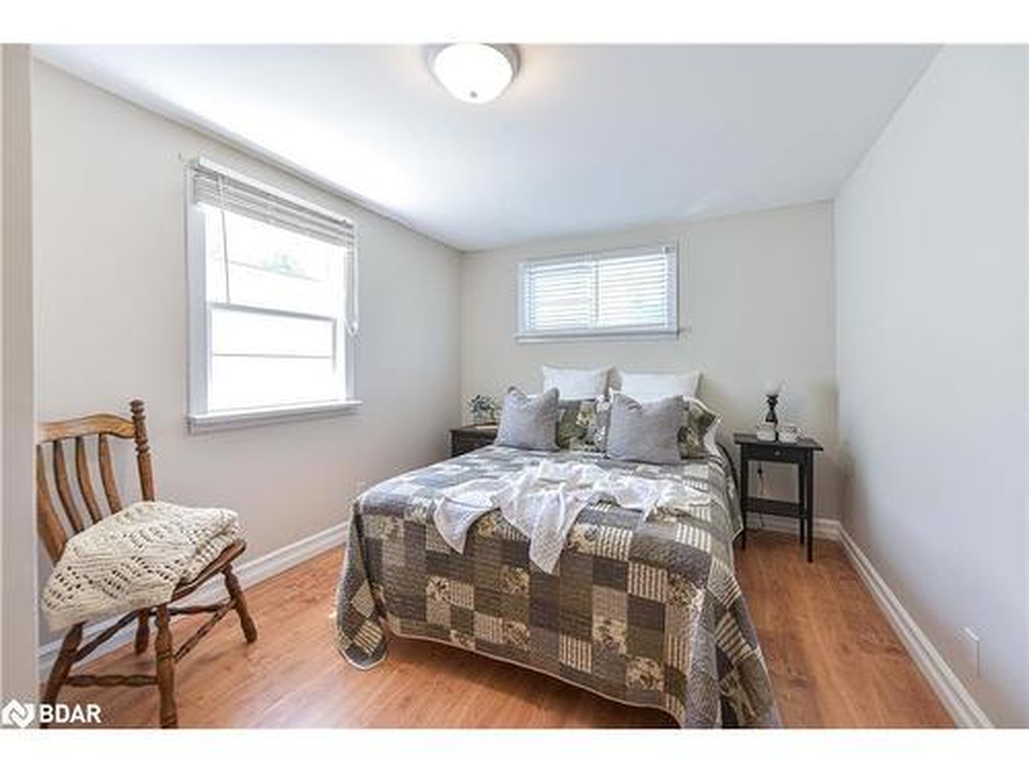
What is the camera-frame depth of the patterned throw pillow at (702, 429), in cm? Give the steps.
Opposite edges: (697, 398), (697, 459)
Real size parallel to the image plane ~ 37.3 cm
Size in pixels = 459 - 398 = 61 px
Focal length ~ 410 px
Distance from the camera = focal length * real size / size in pixels = 410 * 37.3 / 61 = 250.7 cm
